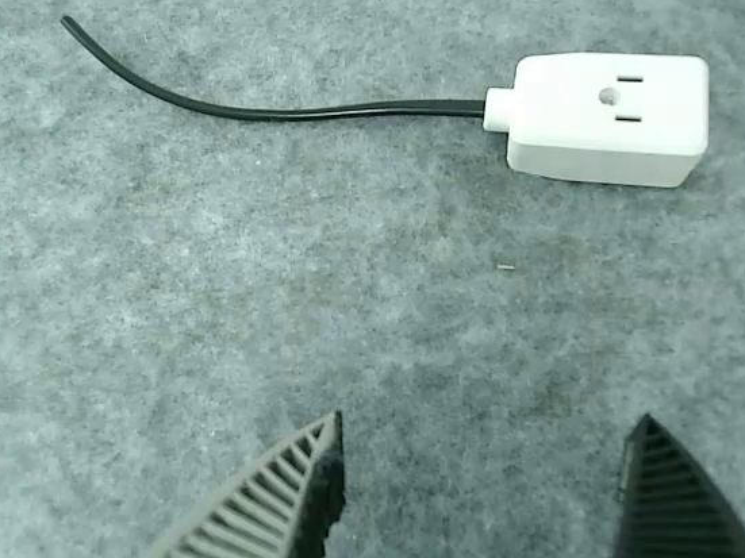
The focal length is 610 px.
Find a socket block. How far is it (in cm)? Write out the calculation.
Pixel: (607, 119)
Edges: (484, 115), (707, 122)
Size in pixels = √((707 − 484)² + (122 − 115)²) = 223 px
True size ≈ 5.6 cm
Depth = focal length × true size ÷ size in pixels = 610 × 5.6 ÷ 223 = 15.3 cm
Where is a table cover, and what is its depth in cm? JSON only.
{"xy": [244, 292], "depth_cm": 16.4}
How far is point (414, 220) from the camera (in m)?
0.169
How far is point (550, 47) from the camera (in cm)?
18.3
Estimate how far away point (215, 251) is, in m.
0.167
